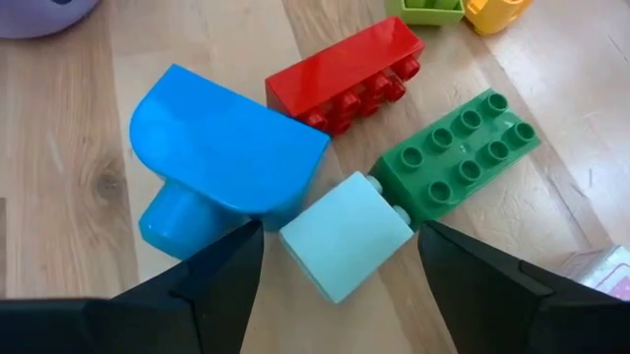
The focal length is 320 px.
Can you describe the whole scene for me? Several chunky toy bricks in different colors lie on a light wooden surface. Two dark gripper fingers come in from the bottom edge, on either side of a pale blue brick. More colorful objects are partly visible at the edges of the view.
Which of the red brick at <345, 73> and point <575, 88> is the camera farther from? point <575, 88>
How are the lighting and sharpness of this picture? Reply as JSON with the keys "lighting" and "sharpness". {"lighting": "bright enough to see everything clearly", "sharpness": "slightly soft"}
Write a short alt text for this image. Colorful toy bricks on a wooden surface, with two dark gripper fingers reaching in from the bottom.
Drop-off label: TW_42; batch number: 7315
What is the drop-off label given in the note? TW_42
